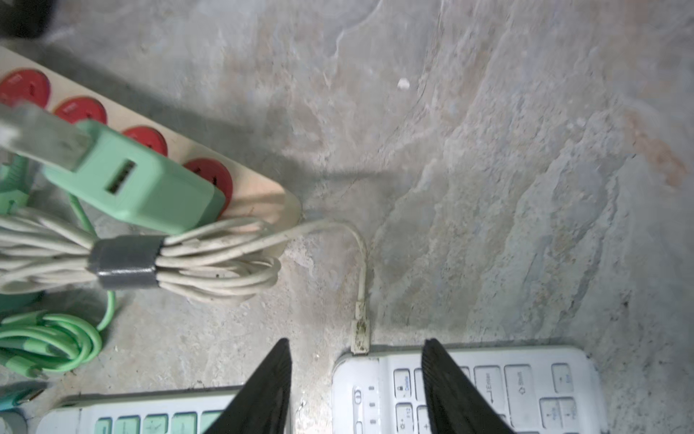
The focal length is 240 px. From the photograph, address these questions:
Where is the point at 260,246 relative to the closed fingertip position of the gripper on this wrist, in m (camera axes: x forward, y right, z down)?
(0.020, -0.044, -0.037)

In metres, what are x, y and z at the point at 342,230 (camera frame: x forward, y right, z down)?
(0.163, -0.007, 0.010)

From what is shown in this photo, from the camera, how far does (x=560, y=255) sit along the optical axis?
156 millimetres

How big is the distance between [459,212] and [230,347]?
0.168 m

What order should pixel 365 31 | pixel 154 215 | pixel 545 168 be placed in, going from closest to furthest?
pixel 154 215
pixel 545 168
pixel 365 31

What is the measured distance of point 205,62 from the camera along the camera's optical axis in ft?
0.623

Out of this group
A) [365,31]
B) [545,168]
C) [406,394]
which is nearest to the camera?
[406,394]

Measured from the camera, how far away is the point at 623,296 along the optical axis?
151mm

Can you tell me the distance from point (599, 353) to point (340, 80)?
23.6 cm

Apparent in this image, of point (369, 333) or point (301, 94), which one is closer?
point (369, 333)

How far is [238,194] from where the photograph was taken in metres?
0.137

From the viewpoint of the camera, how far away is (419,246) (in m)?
0.160

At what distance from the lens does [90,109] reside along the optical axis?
0.485 ft

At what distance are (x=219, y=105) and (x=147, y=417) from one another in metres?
0.193

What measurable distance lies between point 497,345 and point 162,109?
27.8cm

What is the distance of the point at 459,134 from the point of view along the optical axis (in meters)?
0.173

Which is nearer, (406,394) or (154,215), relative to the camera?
(154,215)

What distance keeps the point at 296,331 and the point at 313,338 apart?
12 millimetres

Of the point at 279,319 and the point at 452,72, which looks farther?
the point at 452,72

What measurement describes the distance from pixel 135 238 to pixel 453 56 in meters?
0.223

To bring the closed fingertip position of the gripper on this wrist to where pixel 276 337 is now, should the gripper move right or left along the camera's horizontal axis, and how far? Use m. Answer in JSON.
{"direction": "left", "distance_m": 0.049}

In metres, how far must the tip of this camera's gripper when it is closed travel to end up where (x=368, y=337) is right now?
0.056

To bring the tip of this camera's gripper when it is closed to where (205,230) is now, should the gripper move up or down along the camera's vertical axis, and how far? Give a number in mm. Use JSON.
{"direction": "up", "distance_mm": 44}

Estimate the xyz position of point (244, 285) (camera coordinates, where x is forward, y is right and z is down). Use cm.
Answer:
(10.7, -4.8, 2.9)

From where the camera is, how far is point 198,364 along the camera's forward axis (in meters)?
0.150

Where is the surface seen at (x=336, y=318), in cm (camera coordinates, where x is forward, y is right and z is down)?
(15.3, -1.0, 6.1)

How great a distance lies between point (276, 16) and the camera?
19.5 cm
